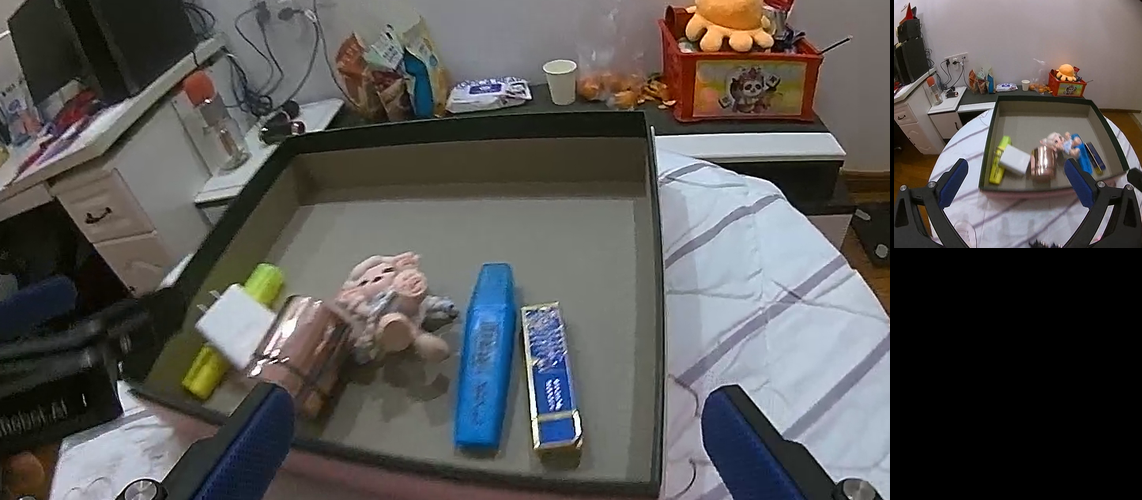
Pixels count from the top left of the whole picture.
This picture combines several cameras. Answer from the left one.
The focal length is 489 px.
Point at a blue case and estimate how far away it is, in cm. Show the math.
Pixel: (485, 366)
Edges: (461, 352), (512, 358)
Size in pixels = √((512 - 461)² + (358 - 352)²) = 51 px
Physical size ≈ 2.5 cm
Distance from the camera = focal length · physical size / size in pixels = 489 · 2.5 / 51 = 24.0 cm
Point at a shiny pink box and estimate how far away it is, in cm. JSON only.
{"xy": [304, 351], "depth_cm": 22.7}
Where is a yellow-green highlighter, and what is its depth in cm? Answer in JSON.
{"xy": [207, 372], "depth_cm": 26.1}
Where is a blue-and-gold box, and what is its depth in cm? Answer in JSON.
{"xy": [552, 378], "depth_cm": 21.8}
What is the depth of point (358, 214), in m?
0.361
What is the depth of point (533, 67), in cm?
113.3
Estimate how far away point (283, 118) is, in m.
1.145
